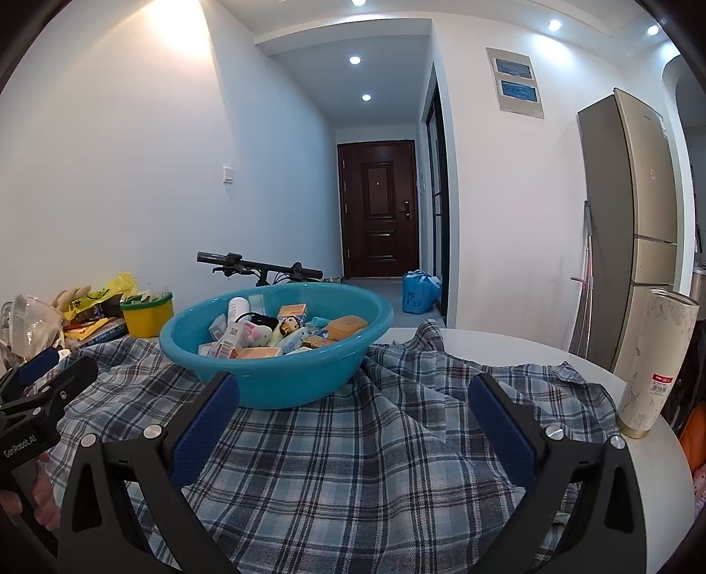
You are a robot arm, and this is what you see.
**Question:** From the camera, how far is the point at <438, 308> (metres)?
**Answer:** Its depth is about 2.773 m.

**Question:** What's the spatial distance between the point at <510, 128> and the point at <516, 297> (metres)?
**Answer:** 1.034 m or so.

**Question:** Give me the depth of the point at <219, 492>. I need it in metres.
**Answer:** Roughly 0.177 m from the viewpoint.

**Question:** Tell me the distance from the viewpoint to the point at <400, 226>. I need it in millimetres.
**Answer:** Maybe 4027 mm.

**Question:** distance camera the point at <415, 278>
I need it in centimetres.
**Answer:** Around 267.1 cm.

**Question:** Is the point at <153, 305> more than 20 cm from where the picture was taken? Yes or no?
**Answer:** Yes

